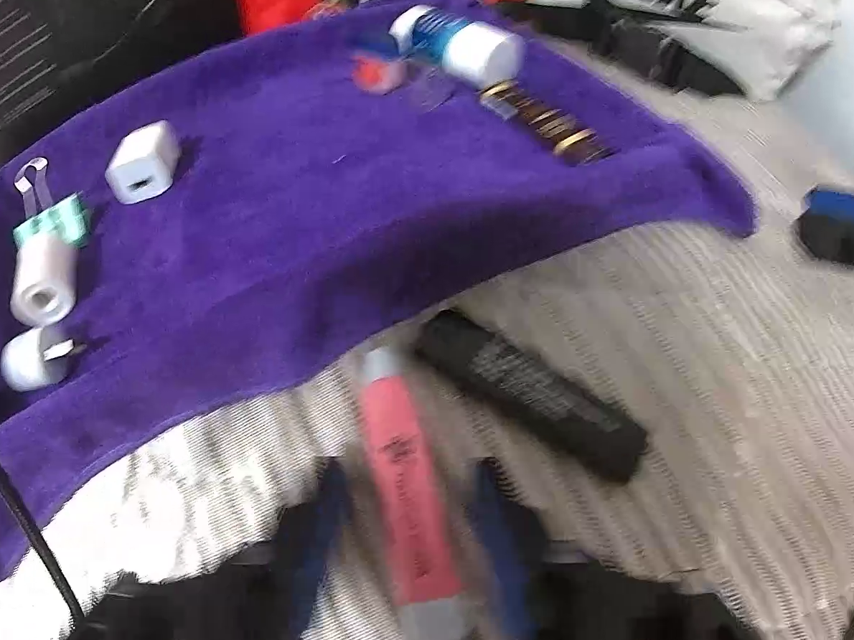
> If the picture were mirrored vertically, on which side of the white charger cube at (142, 165) would the black tube at (529, 398) show up, left or right?
right
> If the picture were flipped upside down, would the pink tube at (410, 491) be above the white charger cube at (142, 165)?
yes
> Suppose something hits the black tube at (529, 398) on the side next to the white charger cube at (142, 165). Does the black tube at (529, 398) move right or left in the image?
right
